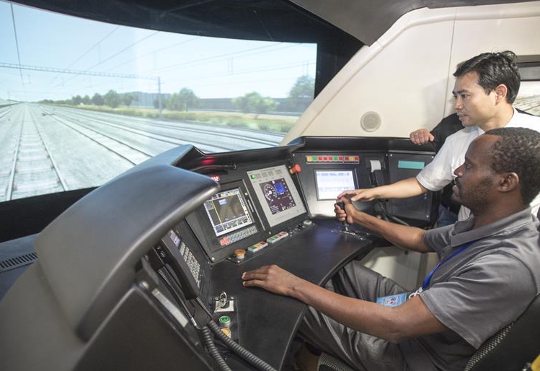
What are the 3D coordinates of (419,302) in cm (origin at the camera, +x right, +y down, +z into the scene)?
(48, 37, 97)

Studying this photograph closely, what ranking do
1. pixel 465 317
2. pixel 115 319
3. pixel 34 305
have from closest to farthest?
pixel 115 319
pixel 34 305
pixel 465 317

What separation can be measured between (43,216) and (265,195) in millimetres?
1455

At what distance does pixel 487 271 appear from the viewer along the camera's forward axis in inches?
35.2

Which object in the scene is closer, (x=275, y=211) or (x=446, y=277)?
(x=446, y=277)

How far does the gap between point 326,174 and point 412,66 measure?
1.10 m

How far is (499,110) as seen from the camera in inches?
62.6

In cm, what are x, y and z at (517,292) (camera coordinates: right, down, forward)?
(70, 30, 85)

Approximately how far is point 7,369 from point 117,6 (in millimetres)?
2321

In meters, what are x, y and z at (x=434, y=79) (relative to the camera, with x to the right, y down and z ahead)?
(1.23, -0.80, 2.30)

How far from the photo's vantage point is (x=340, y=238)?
175 cm

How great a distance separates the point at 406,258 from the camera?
2.36 meters

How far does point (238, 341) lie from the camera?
939mm

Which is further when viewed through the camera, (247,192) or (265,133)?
(265,133)

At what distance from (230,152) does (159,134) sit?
1377 mm

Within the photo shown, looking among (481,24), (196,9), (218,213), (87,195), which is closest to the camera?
(87,195)

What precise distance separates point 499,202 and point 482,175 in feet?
0.36

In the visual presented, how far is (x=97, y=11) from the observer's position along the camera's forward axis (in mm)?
2085

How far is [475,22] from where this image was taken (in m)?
2.17

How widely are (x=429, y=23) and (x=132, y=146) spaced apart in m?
2.46

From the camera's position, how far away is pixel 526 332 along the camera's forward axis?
2.75 ft

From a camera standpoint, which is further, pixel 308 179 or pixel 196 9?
pixel 196 9

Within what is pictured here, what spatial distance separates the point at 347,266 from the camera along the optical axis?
166 centimetres
